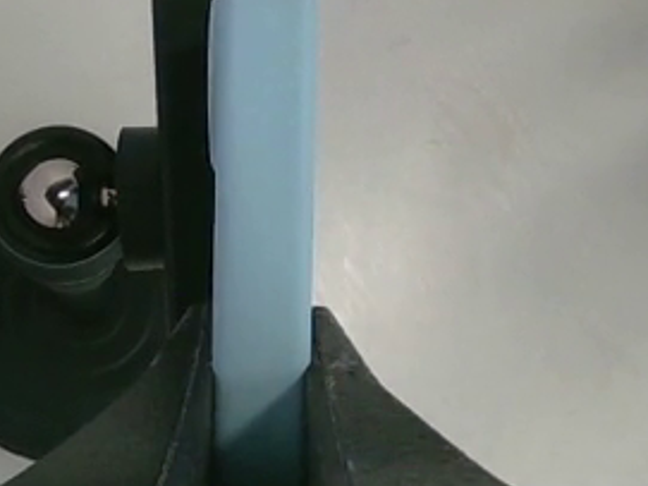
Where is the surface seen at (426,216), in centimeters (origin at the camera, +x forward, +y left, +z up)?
(38.1, -4.1, 1.1)

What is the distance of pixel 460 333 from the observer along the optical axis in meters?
0.38

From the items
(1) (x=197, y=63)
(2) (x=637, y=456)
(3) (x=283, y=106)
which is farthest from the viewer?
(2) (x=637, y=456)

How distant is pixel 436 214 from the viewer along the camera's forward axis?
383 mm

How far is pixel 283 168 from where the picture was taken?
0.12 meters

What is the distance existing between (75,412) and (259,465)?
0.22 meters

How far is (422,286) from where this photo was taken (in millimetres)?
377

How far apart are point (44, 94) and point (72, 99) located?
0.43 inches

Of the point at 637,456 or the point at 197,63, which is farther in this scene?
the point at 637,456

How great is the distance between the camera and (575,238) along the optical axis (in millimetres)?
397

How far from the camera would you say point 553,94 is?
405 mm

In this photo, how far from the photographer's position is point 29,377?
31.9 centimetres

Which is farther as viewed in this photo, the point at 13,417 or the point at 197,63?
the point at 13,417

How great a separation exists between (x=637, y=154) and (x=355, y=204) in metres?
0.13

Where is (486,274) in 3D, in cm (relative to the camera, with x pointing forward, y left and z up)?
(38.4, -6.5, -1.2)

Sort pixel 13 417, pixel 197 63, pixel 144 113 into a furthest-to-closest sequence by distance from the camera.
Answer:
pixel 144 113, pixel 13 417, pixel 197 63

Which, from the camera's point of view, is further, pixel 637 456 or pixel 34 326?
pixel 637 456

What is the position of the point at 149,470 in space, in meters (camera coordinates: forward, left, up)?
(0.083, 0.015, -0.020)

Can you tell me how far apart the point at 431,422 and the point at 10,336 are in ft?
0.53

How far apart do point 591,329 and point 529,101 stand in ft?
0.32

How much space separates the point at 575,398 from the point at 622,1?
0.580 ft

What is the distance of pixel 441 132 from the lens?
38.9cm

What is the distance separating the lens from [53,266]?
0.695 feet
